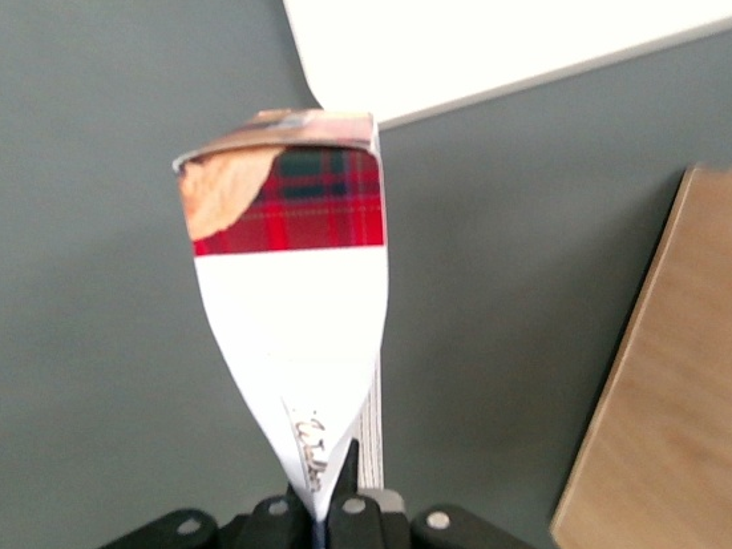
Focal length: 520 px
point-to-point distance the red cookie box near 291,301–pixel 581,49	30 cm
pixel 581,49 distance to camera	33 cm
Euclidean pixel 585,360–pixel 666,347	7 cm
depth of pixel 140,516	38 cm
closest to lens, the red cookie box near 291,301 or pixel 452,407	The red cookie box near 291,301
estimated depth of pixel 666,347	36 cm
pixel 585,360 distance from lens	42 cm
